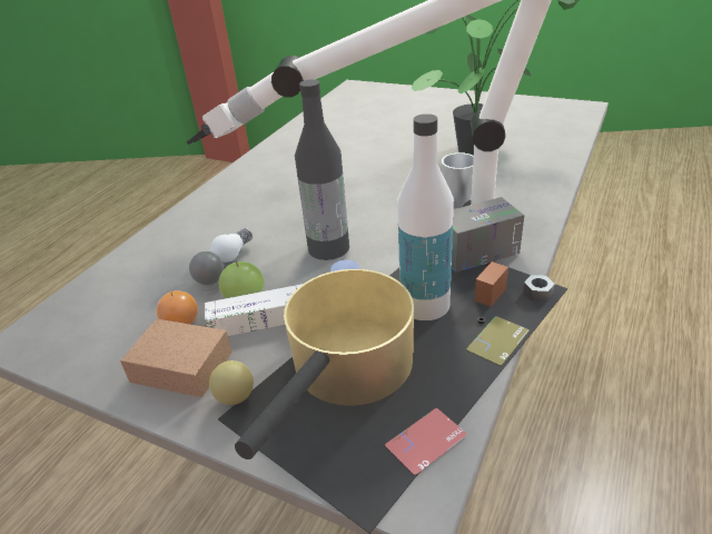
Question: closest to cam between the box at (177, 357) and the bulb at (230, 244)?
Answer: the box

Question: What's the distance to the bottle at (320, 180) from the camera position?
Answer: Estimated at 0.918 meters.

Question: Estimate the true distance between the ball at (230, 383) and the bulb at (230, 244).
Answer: Looks like 0.340 meters.

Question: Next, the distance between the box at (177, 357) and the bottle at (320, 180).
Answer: 0.351 meters

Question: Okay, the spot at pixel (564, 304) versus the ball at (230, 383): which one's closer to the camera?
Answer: It's the ball at (230, 383).

